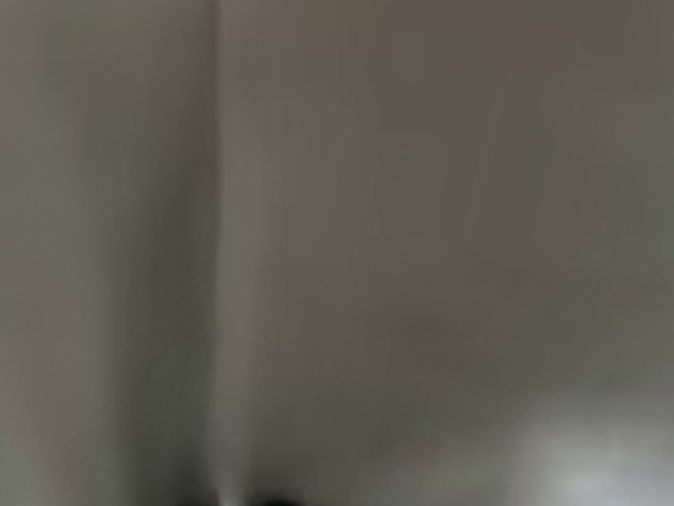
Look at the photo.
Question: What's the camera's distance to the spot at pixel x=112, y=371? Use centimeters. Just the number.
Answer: 9.0

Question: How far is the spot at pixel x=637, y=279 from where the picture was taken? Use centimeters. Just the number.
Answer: 9.1

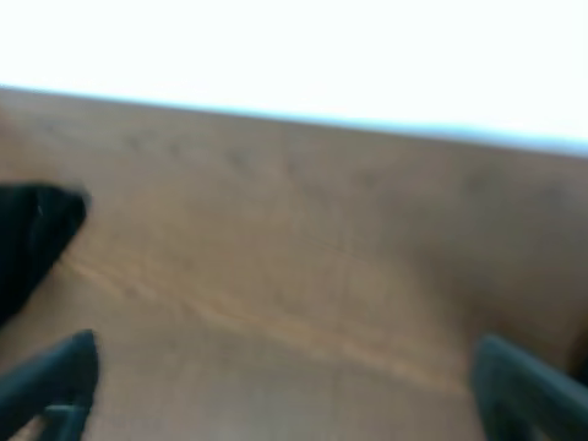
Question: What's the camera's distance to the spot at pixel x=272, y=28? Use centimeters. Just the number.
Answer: 52.2

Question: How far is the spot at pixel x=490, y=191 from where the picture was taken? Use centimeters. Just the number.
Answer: 50.0

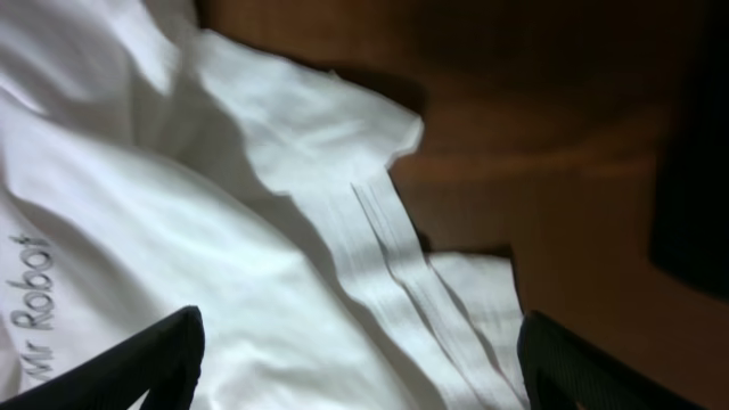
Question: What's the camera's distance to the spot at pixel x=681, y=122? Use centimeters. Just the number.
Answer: 18.7

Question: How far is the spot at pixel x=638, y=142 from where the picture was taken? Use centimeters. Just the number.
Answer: 19.1

